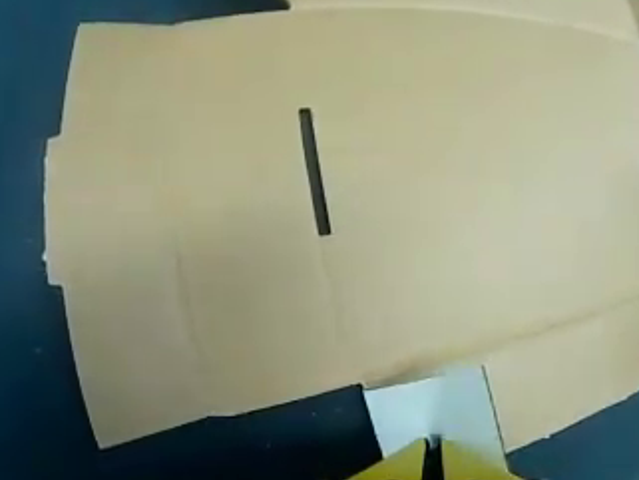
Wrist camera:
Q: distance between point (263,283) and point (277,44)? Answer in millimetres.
87 millimetres.
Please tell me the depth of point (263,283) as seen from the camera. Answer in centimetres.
12.8 centimetres.
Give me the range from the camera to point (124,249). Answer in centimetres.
12.3 centimetres.
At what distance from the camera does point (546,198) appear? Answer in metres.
0.142 metres.
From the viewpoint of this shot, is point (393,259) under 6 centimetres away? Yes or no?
No.
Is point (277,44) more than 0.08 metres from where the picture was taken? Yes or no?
Yes.
